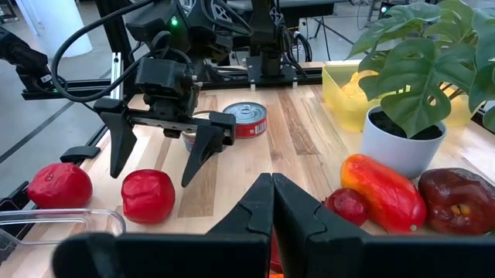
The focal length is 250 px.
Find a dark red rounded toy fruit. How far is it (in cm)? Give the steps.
Location: (148, 191)
Edge pixels: (148, 169), (148, 223)
Size in pixels = 223 - 169 = 54 px
Physical size ≈ 6.4 cm
Depth = focal length · physical size / size in pixels = 250 · 6.4 / 54 = 29.6 cm
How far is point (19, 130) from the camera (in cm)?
221.2
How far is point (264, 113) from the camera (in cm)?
46.8
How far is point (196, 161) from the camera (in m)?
0.303
